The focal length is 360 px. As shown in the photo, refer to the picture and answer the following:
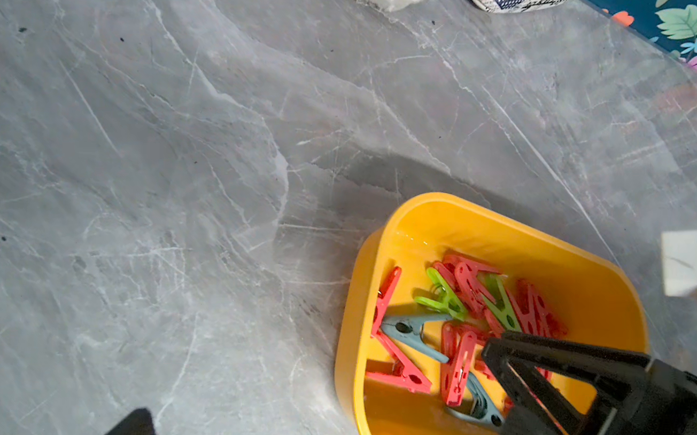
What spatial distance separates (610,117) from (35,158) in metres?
0.561

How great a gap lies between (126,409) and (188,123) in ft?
0.570

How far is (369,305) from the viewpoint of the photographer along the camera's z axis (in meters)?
0.204

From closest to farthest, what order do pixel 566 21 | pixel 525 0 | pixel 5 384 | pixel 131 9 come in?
pixel 5 384 < pixel 131 9 < pixel 525 0 < pixel 566 21

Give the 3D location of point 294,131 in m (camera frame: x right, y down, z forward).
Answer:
(-0.043, -0.062, 0.279)

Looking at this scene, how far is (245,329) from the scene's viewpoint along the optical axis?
0.778 ft

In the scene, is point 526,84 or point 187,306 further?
point 526,84

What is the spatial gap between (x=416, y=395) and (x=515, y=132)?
26.2cm

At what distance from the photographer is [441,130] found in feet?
1.106

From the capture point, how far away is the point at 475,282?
0.296 m

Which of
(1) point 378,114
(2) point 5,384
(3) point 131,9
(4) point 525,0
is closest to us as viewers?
(2) point 5,384

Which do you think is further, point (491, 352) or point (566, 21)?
point (566, 21)

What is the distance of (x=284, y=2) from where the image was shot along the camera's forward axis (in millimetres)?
298

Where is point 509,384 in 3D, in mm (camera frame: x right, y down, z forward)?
(97, 95, 220)

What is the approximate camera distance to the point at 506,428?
99mm

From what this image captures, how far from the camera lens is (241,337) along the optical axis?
0.235 metres

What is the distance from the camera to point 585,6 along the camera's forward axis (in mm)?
464

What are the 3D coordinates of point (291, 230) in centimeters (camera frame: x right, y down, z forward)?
(-4.3, 0.9, 26.3)

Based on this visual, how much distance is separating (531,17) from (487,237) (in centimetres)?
29.2

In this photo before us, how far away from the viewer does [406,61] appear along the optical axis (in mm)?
337

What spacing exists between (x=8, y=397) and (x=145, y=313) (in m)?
0.074

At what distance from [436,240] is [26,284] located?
0.888 feet

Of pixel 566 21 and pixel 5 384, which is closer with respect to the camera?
pixel 5 384
